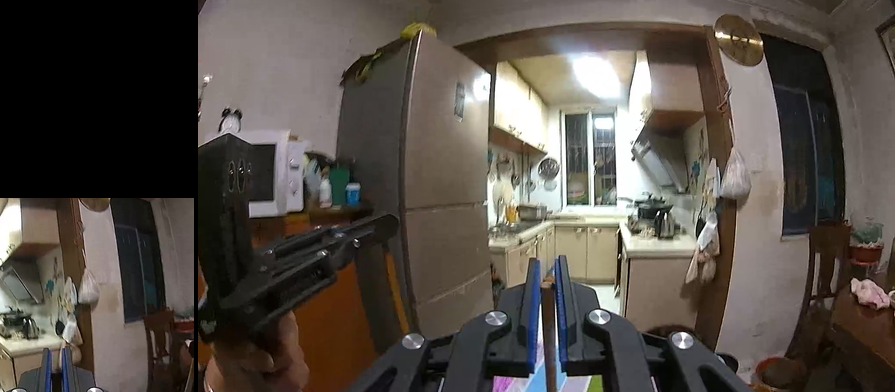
the spot at (174, 211) to the spot at (131, 366) depth separation: 0.5 m
distance the spot at (131, 366) to the spot at (41, 378): 1.9 m
measured depth of the spot at (17, 225): 1.7 m
larger camera distance the spot at (123, 311) or the spot at (170, 208): the spot at (170, 208)
line length the spot at (174, 211) to the spot at (123, 311): 1.5 m
front-most of the spot at (171, 249), the spot at (41, 378): the spot at (41, 378)
line length the spot at (17, 225) to the spot at (170, 208): 1.8 m
